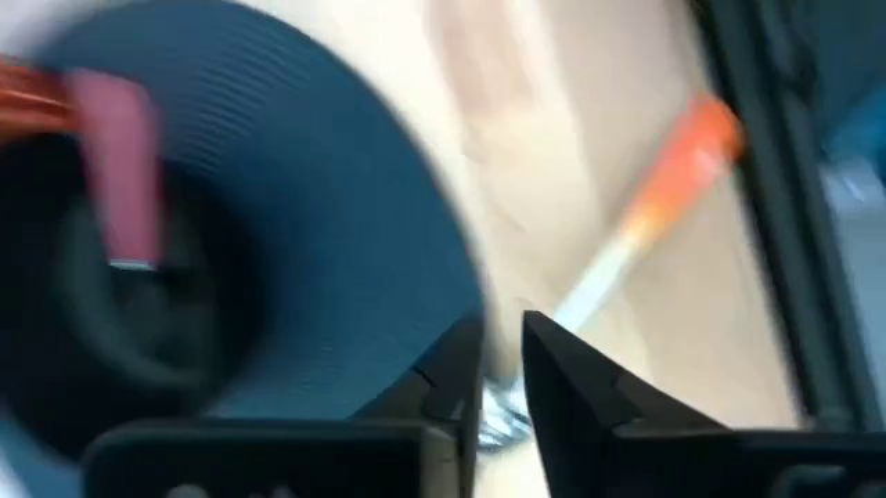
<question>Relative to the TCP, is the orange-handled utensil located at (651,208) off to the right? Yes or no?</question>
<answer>yes</answer>
